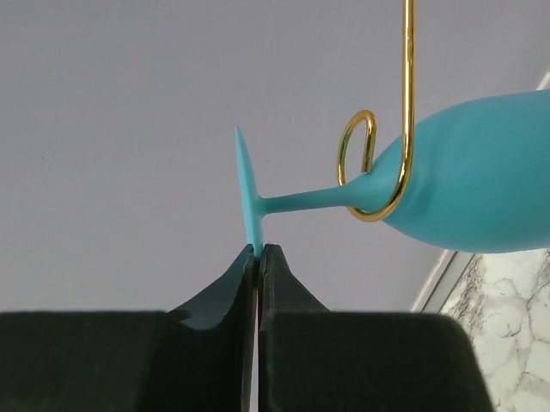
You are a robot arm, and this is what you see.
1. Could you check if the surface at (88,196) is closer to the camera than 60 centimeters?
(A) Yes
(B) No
A
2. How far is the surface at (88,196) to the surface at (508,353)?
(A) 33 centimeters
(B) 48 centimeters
B
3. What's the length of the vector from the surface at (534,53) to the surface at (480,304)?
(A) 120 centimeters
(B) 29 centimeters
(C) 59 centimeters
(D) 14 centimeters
B
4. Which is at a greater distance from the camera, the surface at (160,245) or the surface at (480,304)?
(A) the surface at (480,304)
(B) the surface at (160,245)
A
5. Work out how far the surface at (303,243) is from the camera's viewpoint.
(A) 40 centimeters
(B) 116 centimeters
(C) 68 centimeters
A
